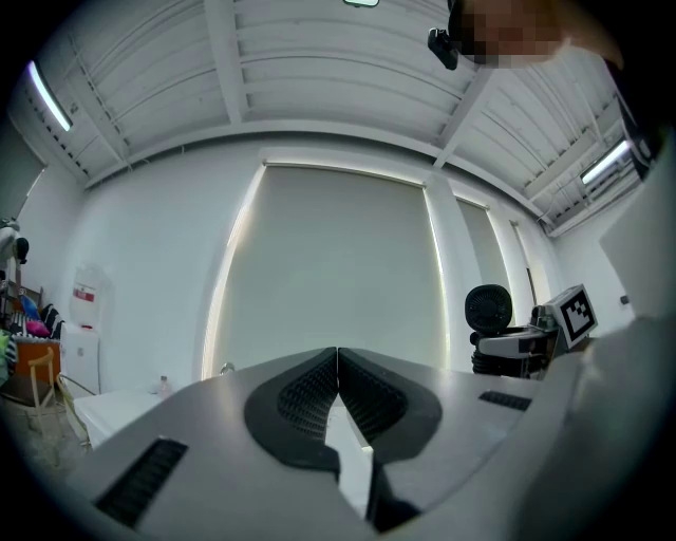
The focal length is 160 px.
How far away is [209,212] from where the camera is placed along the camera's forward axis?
901 mm

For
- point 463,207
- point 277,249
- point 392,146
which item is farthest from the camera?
point 463,207

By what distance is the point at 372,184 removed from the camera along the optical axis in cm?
141.3

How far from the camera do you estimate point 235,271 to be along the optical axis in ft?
3.136

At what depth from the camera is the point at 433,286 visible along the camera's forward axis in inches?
44.99

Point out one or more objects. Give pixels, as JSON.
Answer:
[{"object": "hair dryer", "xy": [488, 312]}]

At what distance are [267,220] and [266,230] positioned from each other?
9.5 cm

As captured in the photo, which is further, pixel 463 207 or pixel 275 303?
pixel 463 207

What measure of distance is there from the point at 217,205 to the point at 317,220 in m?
0.750

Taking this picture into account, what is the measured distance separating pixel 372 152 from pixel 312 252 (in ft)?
3.770

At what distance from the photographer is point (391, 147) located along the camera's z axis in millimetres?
1408

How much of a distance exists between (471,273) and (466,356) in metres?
0.634

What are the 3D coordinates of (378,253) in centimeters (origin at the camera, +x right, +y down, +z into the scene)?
(29.7, -12.4, 116.2)

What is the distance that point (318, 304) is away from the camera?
38.17 inches

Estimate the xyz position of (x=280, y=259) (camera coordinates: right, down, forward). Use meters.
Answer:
(-0.390, -0.069, 1.031)

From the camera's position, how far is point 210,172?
1.025 meters

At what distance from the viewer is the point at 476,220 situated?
1.566 metres
